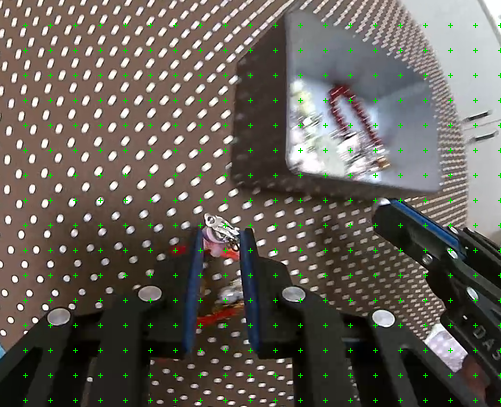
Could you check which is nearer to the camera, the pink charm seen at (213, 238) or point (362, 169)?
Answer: The pink charm seen at (213, 238).
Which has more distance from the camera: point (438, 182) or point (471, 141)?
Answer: The farther one is point (471, 141).
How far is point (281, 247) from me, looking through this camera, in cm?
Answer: 20.4 centimeters from the camera.
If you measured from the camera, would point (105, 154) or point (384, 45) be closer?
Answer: Point (105, 154) is closer.
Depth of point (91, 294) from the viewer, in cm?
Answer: Depth: 14.6 centimeters.
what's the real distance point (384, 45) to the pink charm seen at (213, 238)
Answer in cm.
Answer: Close to 29.7 centimeters.
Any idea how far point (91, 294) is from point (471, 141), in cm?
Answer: Straight line: 107.9 centimeters.
